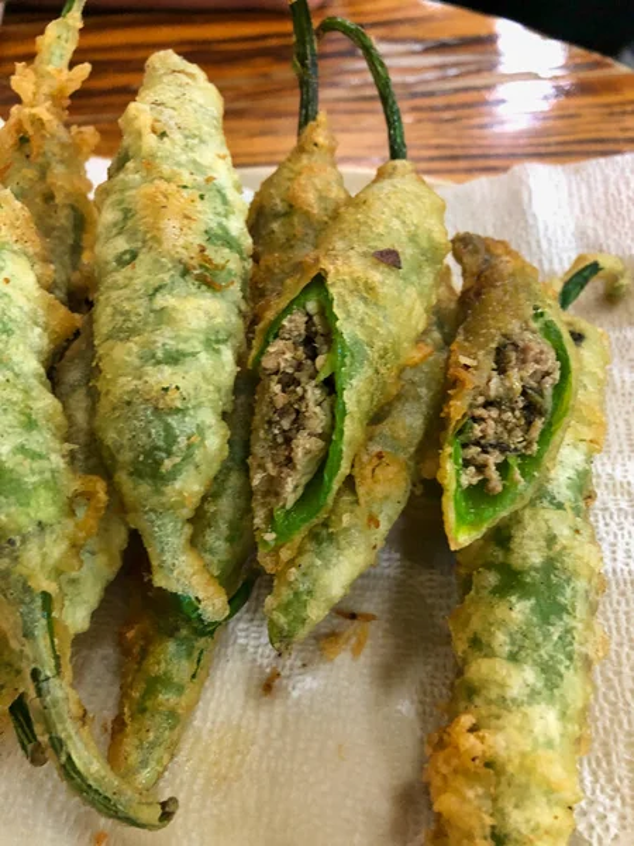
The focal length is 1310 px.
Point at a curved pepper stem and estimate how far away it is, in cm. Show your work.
Pixel: (73, 729)
Opposite edges: (23, 591), (141, 828)
Apparent size = √((141 - 23)² + (828 - 591)²) = 265 px
True size ≈ 3.8 cm
Distance from the camera = focal length × true size / apparent size = 1310 × 3.8 / 265 = 18.8 cm
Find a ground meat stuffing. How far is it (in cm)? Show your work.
Pixel: (295, 406)
Opposite edges: (282, 506), (309, 302)
Apparent size = √((309 - 282)² + (506 - 302)²) = 206 px
True size ≈ 3.3 cm
Distance from the camera = focal length × true size / apparent size = 1310 × 3.3 / 206 = 21.0 cm
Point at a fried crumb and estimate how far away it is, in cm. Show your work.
Pixel: (348, 635)
Opposite edges: (326, 659), (369, 614)
Apparent size = √((369 - 326)² + (659 - 614)²) = 62 px
True size ≈ 1.1 cm
Distance from the camera = focal length × true size / apparent size = 1310 × 1.1 / 62 = 23.2 cm
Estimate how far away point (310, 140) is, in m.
0.26
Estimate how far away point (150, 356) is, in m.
0.20
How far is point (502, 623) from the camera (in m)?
0.21
